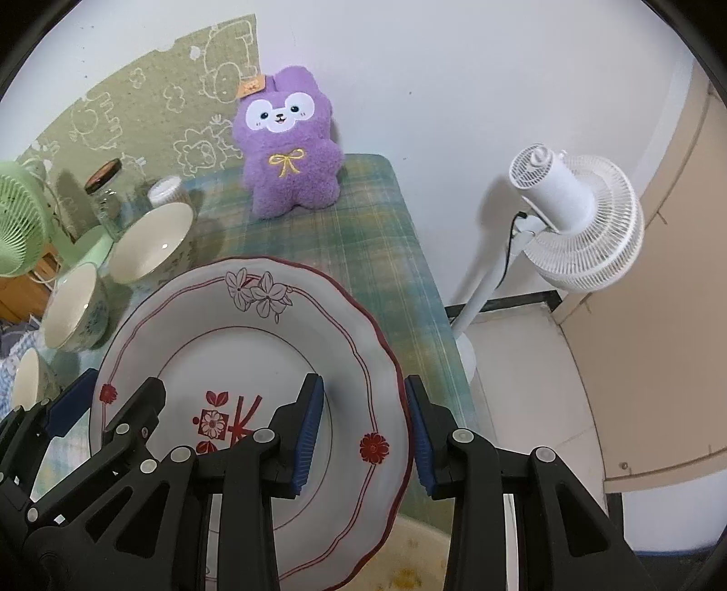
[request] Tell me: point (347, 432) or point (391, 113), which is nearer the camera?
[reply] point (347, 432)
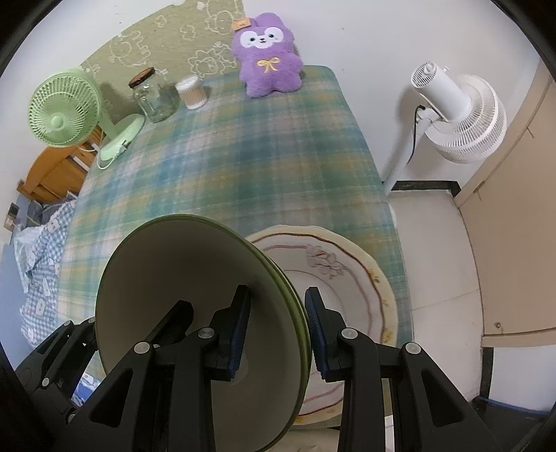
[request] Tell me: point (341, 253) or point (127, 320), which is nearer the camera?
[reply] point (127, 320)
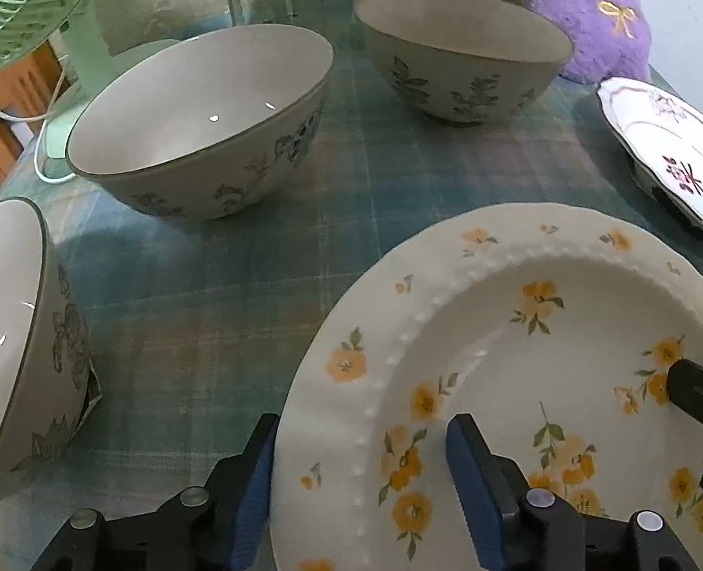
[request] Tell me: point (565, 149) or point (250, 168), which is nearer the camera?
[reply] point (250, 168)
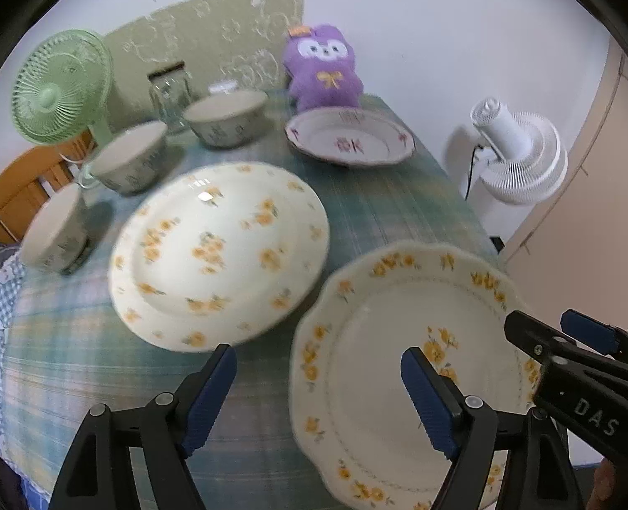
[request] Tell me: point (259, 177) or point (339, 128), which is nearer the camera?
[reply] point (259, 177)
